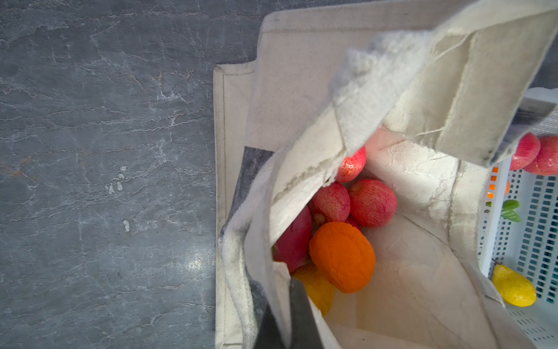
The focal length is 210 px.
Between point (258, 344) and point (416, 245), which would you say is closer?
point (258, 344)

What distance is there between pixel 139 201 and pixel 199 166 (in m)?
0.09

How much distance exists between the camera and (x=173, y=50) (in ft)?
0.86

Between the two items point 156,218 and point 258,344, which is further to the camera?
point 156,218

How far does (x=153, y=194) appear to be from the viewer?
275 millimetres

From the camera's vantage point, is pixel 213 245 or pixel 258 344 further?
pixel 213 245

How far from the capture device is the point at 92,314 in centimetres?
27.6

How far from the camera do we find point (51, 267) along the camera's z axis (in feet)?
0.86

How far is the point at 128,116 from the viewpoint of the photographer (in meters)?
0.26

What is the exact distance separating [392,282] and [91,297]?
1.221 ft

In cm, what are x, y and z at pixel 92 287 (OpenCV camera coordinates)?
(-23.8, 13.5, 27.3)

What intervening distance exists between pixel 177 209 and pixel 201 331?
0.17 metres

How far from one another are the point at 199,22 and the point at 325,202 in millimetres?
261

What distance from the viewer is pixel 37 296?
26.2cm

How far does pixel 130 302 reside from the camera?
283mm

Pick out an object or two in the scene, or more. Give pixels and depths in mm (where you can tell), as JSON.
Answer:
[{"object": "yellow fruit", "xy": [317, 288]}, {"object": "orange fruit", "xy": [342, 256], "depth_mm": 211}, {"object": "pink dragon fruit", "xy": [294, 240]}]

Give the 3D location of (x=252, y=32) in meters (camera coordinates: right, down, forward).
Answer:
(-0.035, -0.174, 0.276)

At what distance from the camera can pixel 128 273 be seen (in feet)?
0.92
